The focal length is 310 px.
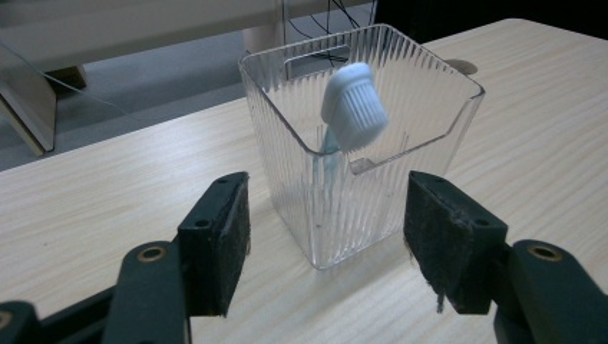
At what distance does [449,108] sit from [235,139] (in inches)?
7.88

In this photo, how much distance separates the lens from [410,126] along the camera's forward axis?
219 millimetres

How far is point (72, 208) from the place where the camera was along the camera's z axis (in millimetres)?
249

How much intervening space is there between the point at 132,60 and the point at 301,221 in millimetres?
2311

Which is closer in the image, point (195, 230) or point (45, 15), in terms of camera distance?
point (195, 230)

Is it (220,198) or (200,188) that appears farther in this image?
(200,188)

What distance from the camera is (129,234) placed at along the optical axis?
0.228 meters

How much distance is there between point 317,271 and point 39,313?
170 millimetres

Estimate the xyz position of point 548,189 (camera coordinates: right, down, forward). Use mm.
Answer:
(202, 15, 253)

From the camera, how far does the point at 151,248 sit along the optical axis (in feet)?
0.229

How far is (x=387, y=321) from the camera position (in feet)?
0.584

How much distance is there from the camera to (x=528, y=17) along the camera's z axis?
3.213 ft

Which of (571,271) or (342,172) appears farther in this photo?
(342,172)

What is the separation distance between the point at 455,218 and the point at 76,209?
0.280 m

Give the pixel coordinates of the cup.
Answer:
[362,141]

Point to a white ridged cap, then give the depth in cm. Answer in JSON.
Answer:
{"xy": [353, 106], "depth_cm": 12.9}

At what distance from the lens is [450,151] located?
0.185 meters

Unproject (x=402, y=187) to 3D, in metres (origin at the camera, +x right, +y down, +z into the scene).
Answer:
(0.058, 0.009, 0.180)

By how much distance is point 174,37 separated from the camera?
4.533 ft
